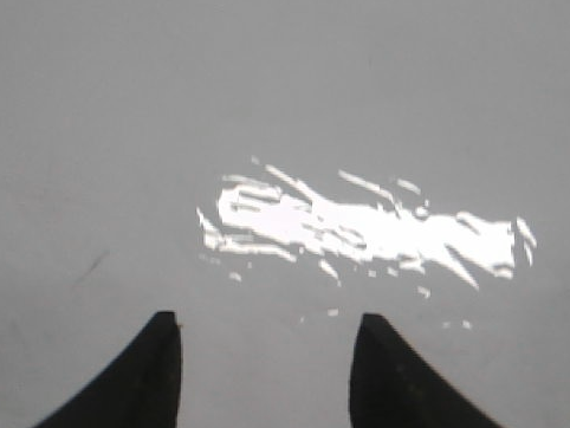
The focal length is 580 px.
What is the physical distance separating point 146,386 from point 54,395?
132 millimetres

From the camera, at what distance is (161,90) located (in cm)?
24.1

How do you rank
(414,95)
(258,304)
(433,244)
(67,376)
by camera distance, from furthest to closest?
(414,95), (433,244), (258,304), (67,376)

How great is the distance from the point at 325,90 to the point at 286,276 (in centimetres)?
8.7

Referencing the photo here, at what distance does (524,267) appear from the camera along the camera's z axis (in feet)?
0.823

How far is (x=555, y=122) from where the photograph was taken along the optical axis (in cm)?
28.3

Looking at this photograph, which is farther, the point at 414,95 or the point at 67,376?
the point at 414,95

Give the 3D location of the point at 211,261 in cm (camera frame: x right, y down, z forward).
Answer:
(-2.8, 1.8, 22.4)

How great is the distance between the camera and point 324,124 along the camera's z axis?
254 mm

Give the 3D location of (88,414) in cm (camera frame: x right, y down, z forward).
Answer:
(-2.6, 2.6, 7.7)

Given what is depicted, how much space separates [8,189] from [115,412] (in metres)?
0.164

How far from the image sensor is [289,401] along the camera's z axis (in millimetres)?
212

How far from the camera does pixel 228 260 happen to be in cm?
22.6

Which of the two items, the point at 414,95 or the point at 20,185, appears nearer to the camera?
the point at 20,185

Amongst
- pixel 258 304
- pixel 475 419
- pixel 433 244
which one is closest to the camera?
pixel 475 419

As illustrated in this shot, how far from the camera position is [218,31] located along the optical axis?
257mm

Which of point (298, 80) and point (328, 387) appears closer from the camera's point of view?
point (328, 387)

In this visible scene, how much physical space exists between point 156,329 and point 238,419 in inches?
4.56

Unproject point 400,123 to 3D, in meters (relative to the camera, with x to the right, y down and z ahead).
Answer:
(0.052, -0.041, 0.263)

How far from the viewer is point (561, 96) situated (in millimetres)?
289

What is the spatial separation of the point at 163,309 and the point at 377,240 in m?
0.090

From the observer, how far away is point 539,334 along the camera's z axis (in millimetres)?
241

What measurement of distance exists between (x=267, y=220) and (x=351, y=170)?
0.144 feet
